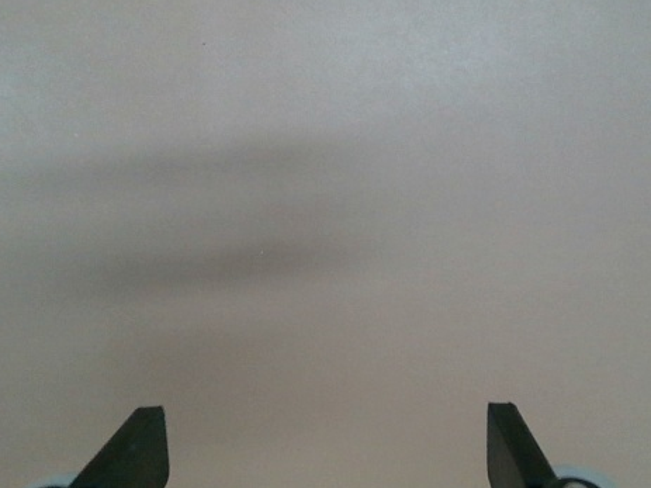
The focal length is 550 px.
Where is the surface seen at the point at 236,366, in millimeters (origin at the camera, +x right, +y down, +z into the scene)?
(-97, 135, 618)

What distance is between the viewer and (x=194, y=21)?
0.516m

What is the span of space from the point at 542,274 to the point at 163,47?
0.454 m

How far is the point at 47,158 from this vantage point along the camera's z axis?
0.559 meters

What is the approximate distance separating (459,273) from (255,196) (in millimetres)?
231

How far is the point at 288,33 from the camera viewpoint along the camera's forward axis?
51.6 cm

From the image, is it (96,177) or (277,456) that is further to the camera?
(277,456)

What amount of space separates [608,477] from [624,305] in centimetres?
22.3

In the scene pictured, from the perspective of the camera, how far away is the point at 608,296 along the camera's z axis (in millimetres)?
583

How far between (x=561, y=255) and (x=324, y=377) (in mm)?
294

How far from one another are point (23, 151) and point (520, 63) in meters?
0.503

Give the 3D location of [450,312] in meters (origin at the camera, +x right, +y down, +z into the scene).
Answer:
(0.138, 0.075, 0.594)

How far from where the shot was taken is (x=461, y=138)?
54.0 cm

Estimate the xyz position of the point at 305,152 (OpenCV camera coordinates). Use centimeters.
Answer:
(-1.9, -9.3, 55.0)

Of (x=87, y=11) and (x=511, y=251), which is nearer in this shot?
(x=87, y=11)

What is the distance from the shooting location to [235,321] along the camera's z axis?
1.982 feet

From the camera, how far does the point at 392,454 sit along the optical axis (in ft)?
2.114

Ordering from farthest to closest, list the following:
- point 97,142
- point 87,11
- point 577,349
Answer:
1. point 577,349
2. point 97,142
3. point 87,11

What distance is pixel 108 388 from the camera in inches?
24.74

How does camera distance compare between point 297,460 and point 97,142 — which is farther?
point 297,460

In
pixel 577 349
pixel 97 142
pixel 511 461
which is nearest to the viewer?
pixel 511 461

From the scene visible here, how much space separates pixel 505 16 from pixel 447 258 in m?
0.250

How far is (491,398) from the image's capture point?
2.040 feet
